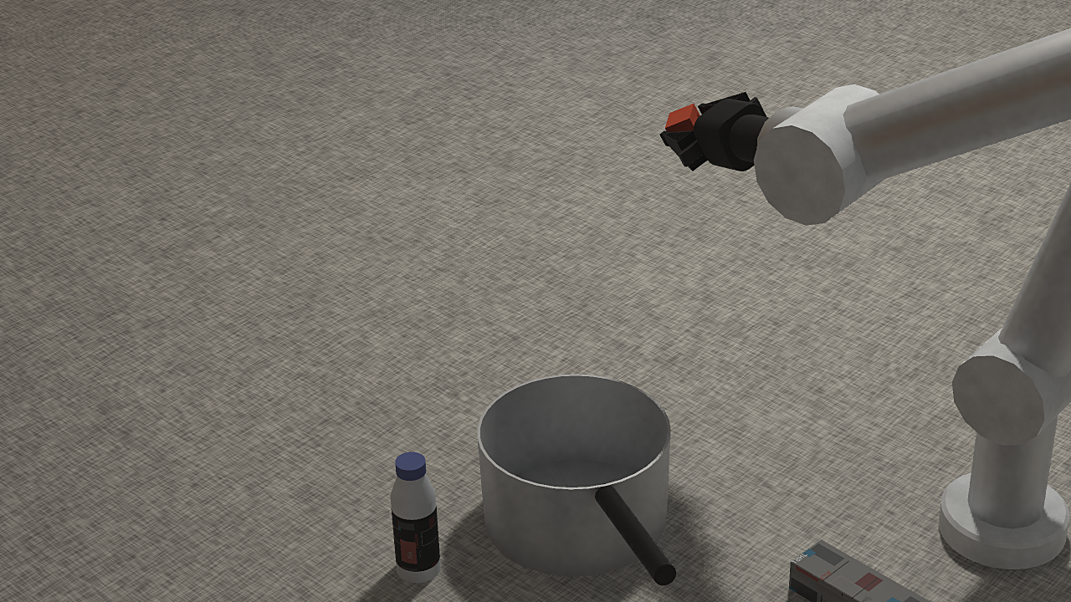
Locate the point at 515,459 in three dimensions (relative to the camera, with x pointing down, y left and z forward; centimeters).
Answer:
(17.3, 2.2, 198.7)

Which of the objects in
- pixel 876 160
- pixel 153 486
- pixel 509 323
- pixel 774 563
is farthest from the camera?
pixel 509 323

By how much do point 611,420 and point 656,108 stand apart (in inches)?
35.14

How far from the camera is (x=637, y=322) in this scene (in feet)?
7.410

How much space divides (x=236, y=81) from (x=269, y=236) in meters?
0.503

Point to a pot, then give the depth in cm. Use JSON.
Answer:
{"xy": [576, 452], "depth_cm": 201.4}

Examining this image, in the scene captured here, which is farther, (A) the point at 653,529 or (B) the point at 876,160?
(A) the point at 653,529

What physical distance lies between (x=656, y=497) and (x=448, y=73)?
1194mm

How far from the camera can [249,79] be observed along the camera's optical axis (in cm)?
288.2

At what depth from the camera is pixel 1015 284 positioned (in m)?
2.310

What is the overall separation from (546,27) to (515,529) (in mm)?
1360

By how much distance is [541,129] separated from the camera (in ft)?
8.893

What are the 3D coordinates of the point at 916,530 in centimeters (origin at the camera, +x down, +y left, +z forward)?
(24.1, -39.9, 190.7)

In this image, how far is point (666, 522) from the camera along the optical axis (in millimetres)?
1929

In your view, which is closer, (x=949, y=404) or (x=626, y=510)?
(x=626, y=510)

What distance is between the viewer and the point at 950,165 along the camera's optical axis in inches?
101.69

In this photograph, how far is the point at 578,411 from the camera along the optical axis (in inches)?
78.16

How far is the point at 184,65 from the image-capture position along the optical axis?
2.933 m
